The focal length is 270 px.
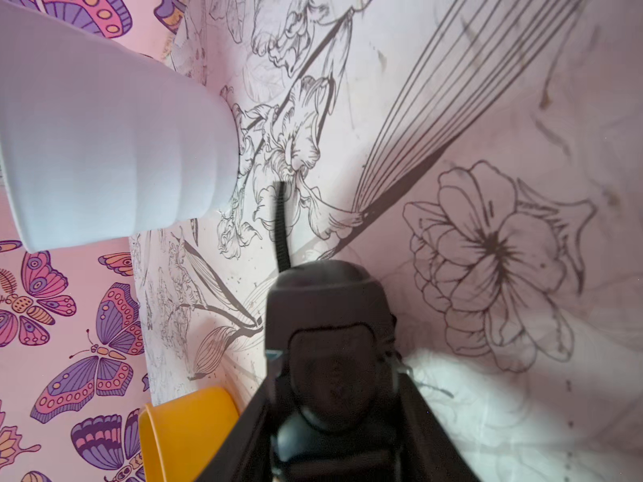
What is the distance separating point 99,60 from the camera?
147 mm

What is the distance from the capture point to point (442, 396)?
104 mm

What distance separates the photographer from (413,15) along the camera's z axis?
0.313 feet

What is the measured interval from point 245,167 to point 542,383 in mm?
198

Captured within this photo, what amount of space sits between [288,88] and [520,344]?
156 millimetres

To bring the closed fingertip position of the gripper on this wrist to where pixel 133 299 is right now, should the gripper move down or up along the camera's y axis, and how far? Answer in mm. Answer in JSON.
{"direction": "down", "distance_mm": 99}

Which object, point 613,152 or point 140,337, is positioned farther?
point 140,337

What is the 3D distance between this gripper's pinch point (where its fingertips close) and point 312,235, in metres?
0.078

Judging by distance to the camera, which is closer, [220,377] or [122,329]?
[220,377]

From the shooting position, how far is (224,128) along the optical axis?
0.645 ft

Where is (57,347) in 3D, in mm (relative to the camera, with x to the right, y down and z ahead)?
(-610, 230, 667)

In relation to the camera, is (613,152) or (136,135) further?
(136,135)

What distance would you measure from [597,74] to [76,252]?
3.061 feet

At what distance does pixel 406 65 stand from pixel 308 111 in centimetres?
5.9

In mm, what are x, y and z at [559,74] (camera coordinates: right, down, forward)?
(63, -41, 68)

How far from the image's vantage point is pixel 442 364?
10.2 centimetres

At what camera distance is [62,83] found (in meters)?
0.133

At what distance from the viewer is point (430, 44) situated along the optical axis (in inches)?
3.61

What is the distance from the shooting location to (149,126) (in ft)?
0.519

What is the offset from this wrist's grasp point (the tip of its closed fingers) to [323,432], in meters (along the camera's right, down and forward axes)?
(-0.005, -0.005, -0.028)

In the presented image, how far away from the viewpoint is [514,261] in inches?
3.16

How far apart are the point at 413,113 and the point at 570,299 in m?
0.075

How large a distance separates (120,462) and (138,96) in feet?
2.961

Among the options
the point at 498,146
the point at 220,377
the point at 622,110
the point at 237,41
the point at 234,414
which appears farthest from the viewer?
the point at 220,377

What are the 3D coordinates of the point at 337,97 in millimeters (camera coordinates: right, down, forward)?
(8, -64, 128)

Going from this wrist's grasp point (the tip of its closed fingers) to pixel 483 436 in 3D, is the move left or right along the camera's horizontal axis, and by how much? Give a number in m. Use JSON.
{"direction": "right", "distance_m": 0.051}

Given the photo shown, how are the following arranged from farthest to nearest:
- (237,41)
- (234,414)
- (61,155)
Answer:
(234,414) > (237,41) > (61,155)
